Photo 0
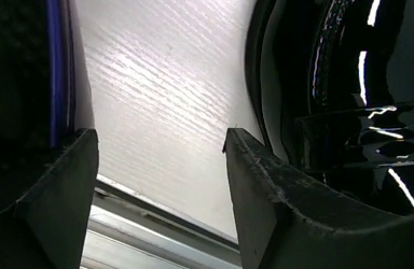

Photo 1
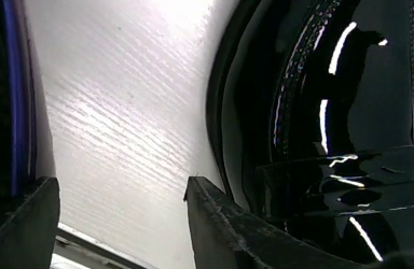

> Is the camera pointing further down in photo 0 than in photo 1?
yes
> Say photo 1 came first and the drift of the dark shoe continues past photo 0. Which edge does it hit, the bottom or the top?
the top
